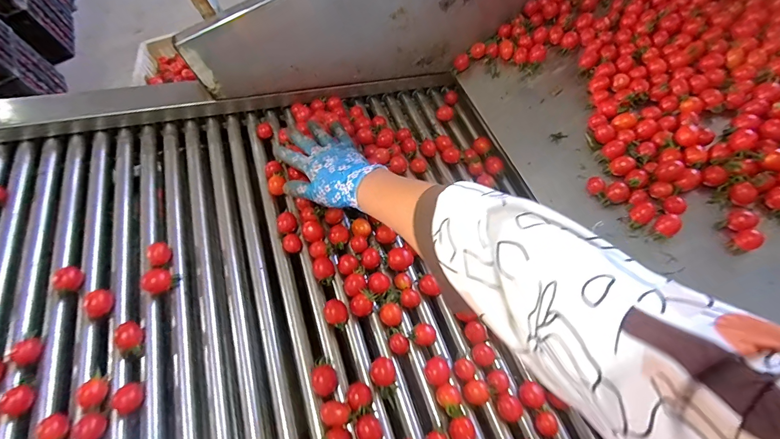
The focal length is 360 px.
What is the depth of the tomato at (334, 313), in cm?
44.4
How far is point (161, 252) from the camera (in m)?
0.447
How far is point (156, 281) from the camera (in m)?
0.423
